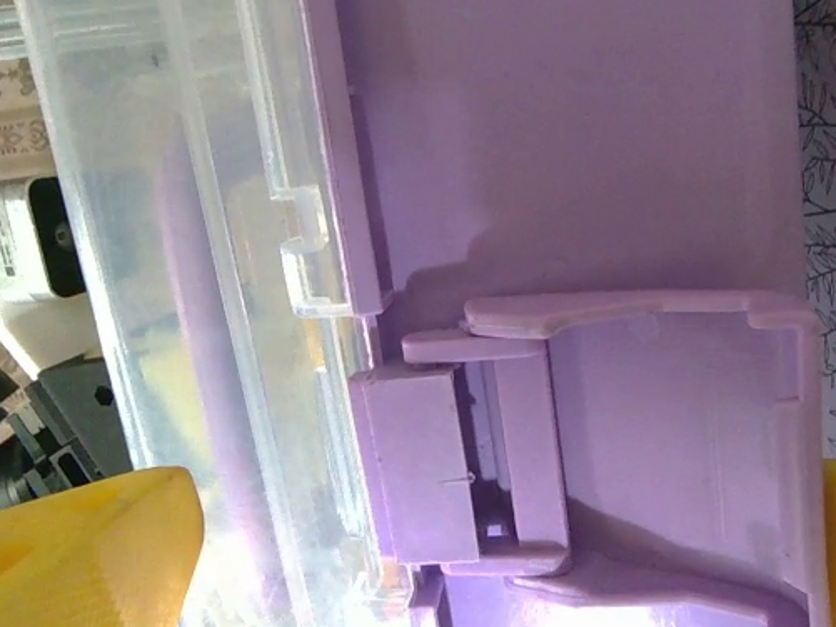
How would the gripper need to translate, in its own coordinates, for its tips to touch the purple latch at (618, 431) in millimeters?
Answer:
About 16 millimeters right, 14 millimeters up and 3 millimeters back.
